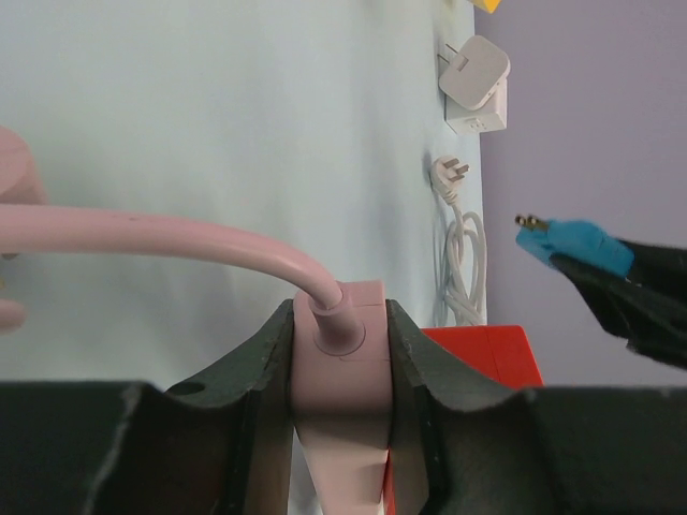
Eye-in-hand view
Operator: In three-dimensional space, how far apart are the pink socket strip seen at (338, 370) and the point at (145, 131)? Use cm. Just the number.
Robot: 11.6
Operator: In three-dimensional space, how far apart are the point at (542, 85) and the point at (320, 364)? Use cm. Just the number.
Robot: 65.3
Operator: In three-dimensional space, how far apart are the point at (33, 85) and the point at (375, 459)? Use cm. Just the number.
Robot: 15.5
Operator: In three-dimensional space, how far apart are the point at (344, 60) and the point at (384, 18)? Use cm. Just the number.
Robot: 9.0
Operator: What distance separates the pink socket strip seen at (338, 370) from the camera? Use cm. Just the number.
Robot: 11.3
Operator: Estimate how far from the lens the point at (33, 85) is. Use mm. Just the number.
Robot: 125
